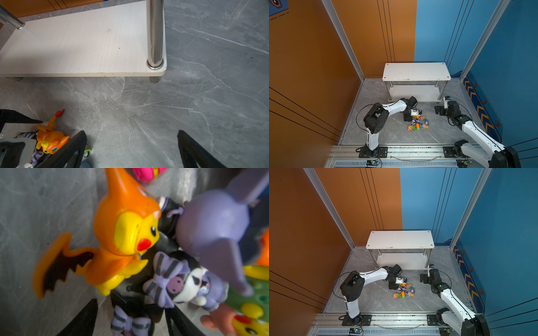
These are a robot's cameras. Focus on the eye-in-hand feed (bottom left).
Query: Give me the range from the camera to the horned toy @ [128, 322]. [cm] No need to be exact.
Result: 7 cm.
